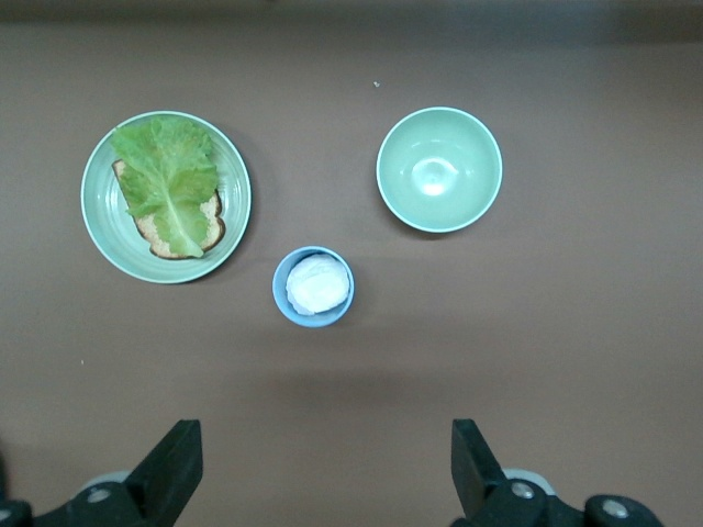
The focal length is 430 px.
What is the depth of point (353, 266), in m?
0.519
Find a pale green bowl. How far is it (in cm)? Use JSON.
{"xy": [439, 167], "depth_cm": 49.9}
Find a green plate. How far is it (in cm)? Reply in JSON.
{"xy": [237, 209], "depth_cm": 50.9}
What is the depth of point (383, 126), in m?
0.513
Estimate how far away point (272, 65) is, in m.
0.512
